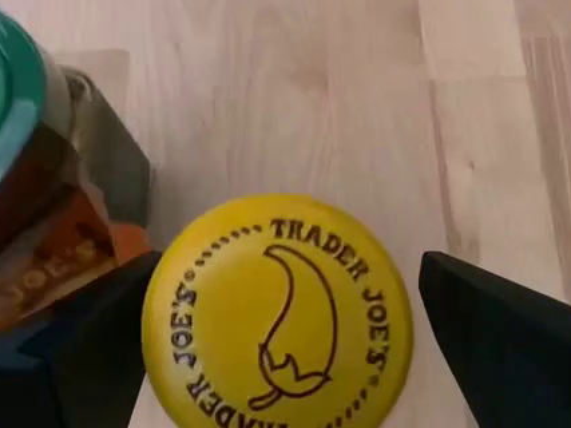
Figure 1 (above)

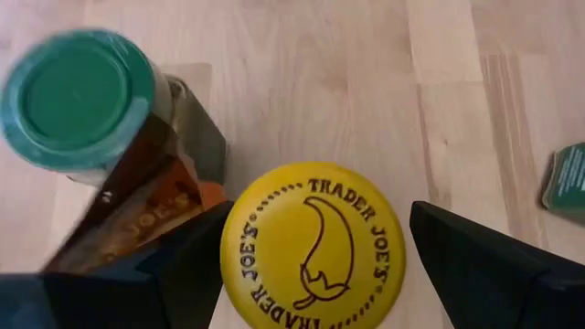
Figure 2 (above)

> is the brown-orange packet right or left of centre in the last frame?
Left
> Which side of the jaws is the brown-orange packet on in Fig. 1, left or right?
Left
